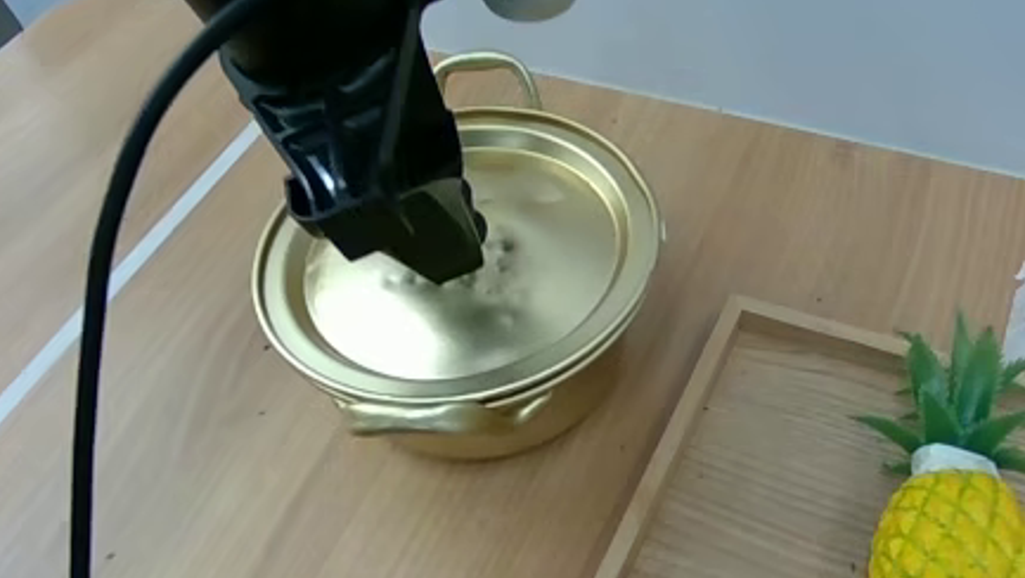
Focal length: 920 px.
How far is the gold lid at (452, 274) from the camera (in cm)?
38.2
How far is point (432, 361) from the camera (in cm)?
35.0
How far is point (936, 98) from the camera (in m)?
0.468
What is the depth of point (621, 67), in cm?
53.0
